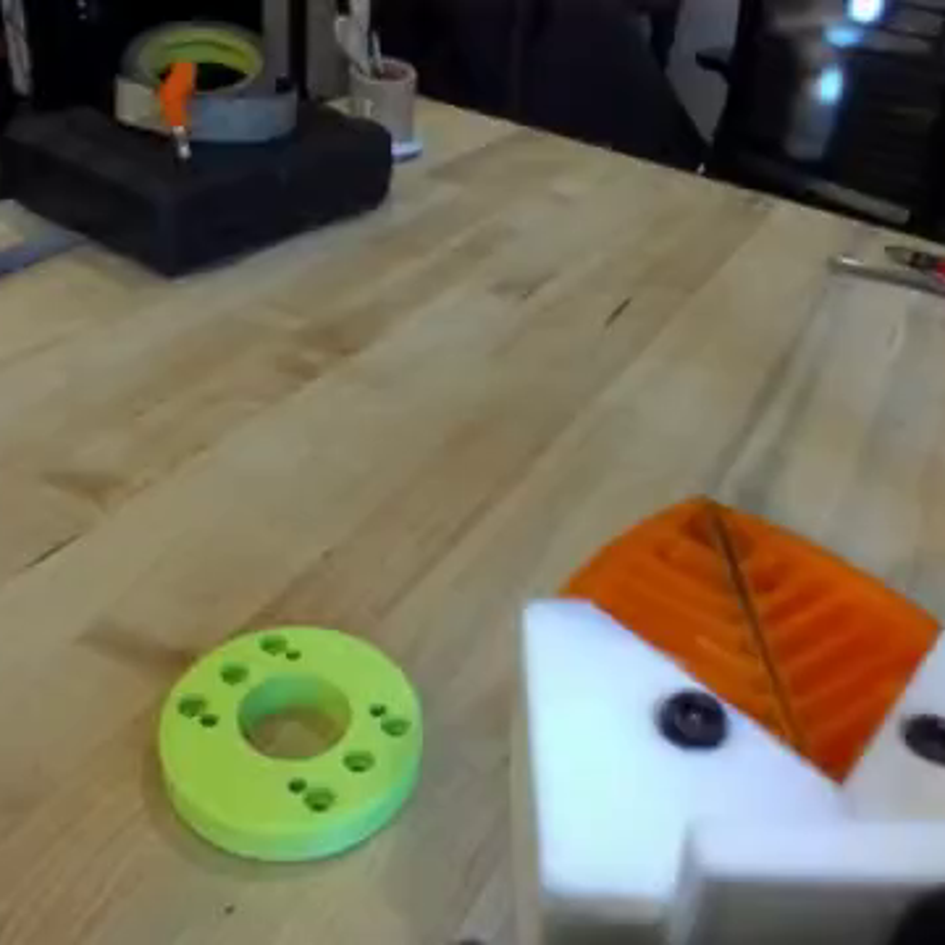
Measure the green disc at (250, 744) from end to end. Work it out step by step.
True size ≈ 8.6 cm
Opposite edges: (158, 744), (421, 744)
Apparent size = 421 - 158 = 263 px
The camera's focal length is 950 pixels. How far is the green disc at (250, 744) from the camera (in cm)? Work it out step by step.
Distance from the camera = focal length × true size / apparent size = 950 × 8.6 / 263 = 31.1 cm
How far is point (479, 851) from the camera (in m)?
0.316
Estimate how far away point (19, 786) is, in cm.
31.5
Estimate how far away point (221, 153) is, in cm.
64.4
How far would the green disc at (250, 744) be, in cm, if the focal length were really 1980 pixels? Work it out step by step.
Distance from the camera = focal length × true size / apparent size = 1980 × 8.6 / 263 = 64.7 cm
